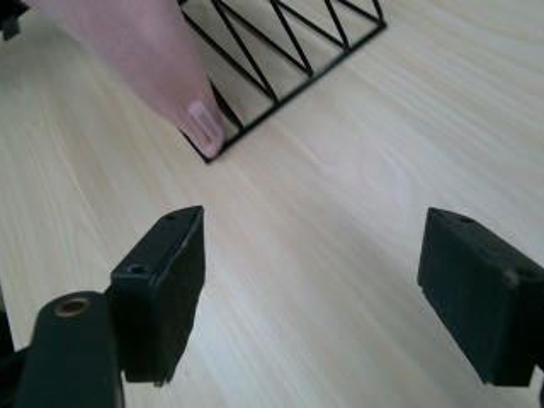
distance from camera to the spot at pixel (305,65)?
In this image, the depth of the spot at pixel (305,65) is roughly 26.0cm.
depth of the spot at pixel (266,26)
The camera sees the spot at pixel (266,26) at a depth of 29.9cm.
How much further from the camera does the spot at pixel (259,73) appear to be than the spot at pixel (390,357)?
The depth gap between the spot at pixel (390,357) and the farther spot at pixel (259,73) is 9.1cm.
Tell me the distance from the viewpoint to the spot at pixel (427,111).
The estimated depth of the spot at pixel (427,111) from the camera is 21.8cm.
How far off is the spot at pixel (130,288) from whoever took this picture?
From the viewpoint of this photo, the spot at pixel (130,288) is 6.8cm away.
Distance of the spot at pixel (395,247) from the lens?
Seen from the camera, the spot at pixel (395,247) lies at a depth of 19.0cm.
